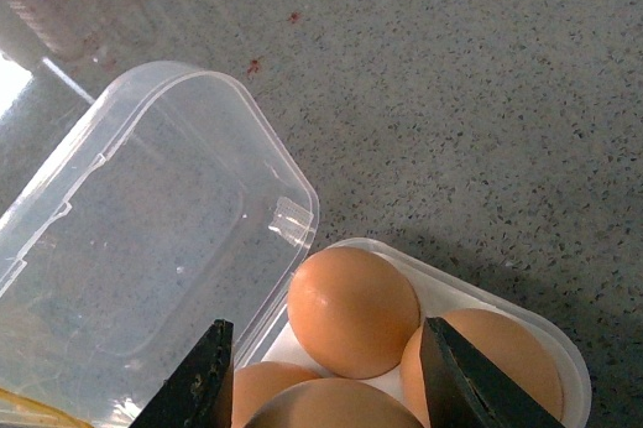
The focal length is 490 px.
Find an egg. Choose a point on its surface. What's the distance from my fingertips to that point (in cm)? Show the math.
Where the fingertips would meet: at (314, 335), depth ≈ 10.0 cm
Egg: at (353, 306), depth ≈ 15.3 cm
Ahead = object depth − fingertip depth = 15.3 − 10.0 = 5.3 cm
Right of the fingertips ≈ 1.6 cm
Down from the fingertips ≈ 0.3 cm
Straight-line distance = √(ahead² + right² + down²) = √(5.3² + 1.6² + 0.3²) = 5.5 cm
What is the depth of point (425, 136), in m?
0.24
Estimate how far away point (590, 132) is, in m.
0.19
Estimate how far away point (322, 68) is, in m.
0.30
